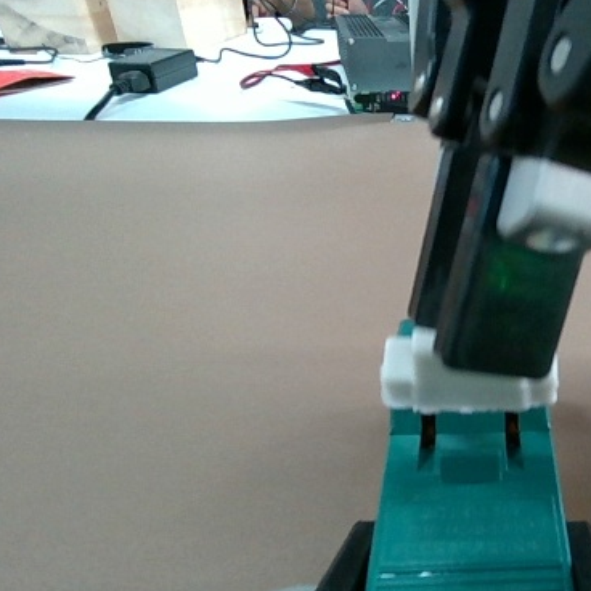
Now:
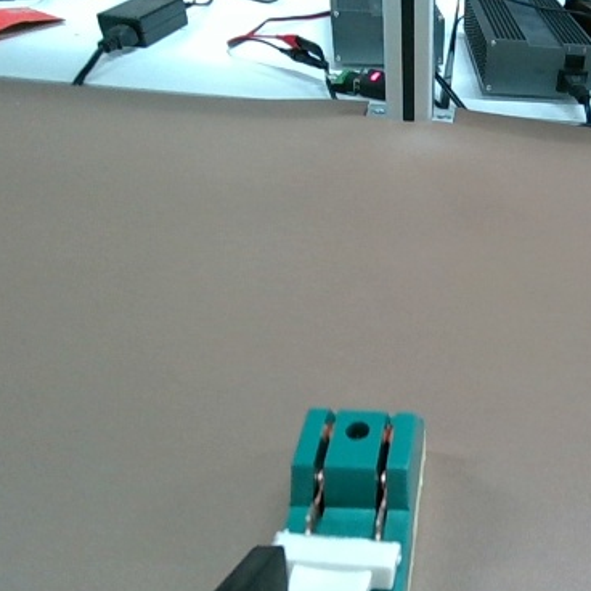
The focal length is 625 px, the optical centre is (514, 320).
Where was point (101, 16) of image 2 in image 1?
[112, 65]
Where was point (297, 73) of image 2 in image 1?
[314, 103]
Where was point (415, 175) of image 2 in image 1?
hidden
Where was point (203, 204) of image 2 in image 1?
[228, 200]
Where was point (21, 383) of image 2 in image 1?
[27, 363]
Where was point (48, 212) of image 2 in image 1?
[59, 215]
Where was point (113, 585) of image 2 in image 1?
[150, 571]
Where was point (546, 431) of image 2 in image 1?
out of view
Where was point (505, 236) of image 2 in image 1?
hidden
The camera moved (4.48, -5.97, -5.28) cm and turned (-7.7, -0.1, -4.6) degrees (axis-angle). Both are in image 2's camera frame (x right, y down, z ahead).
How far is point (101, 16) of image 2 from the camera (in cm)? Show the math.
In image 1: (112, 65)
Lens distortion: small
Without the rotation = (112, 65) rotated by (7.7, 0.1, 4.6) degrees = (112, -74)
Shift in y = -74 − 16 = -90 px
Pixels from centre = -74 − 320 = -394 px
Depth = (focal length × move down − pixels from centre × move ahead) / shift = (625 × (-5.97) − (-394) × (-5.28)) / (-90) = (-3731.25 − 2080.32) / (-90) = -5811.57 / (-90) = 64.6 cm
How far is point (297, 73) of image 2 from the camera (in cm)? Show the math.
In image 1: (314, 103)
Lens distortion: small
Without the rotation = (314, 103) rotated by (7.7, 0.1, 4.6) degrees = (326, -13)
Shift in y = -13 − 73 = -86 px
Pixels from centre = -13 − 320 = -333 px
Depth = (focal length × move down − pixels from centre × move ahead) / shift = (625 × (-5.97) − (-333) × (-5.28)) / (-86) = (-3731.25 − 1758.24) / (-86) = -5489.49 / (-86) = 63.8 cm
